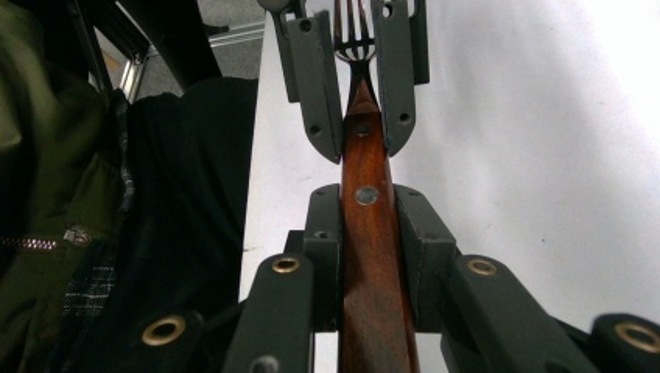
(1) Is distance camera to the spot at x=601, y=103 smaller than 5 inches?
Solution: No
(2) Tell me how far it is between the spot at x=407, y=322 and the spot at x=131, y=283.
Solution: That's roughly 9.1 inches.
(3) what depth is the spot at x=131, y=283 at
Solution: The depth is 9.1 inches.
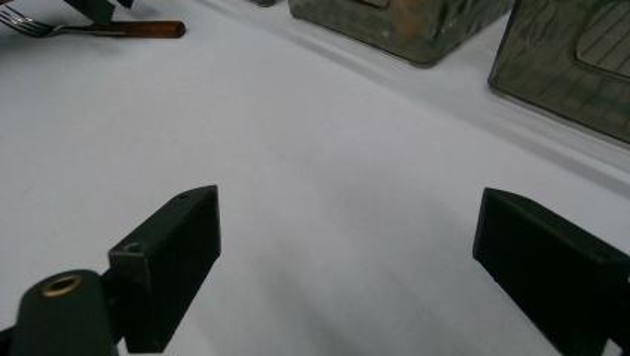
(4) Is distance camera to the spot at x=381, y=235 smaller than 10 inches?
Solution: Yes
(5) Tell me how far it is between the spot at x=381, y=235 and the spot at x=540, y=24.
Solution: That's roughly 5.1 inches.
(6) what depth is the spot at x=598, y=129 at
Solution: The depth is 6.4 inches.
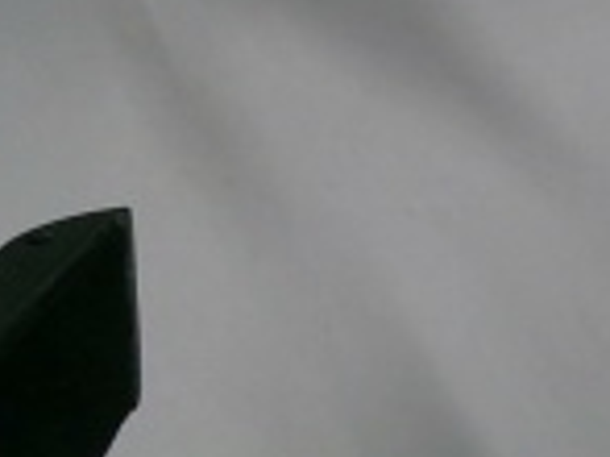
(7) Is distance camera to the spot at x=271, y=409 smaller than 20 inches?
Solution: Yes
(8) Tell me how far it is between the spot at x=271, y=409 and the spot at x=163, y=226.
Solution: That's roughly 2.3 inches.
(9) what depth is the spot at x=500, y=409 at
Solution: The depth is 6.9 inches.
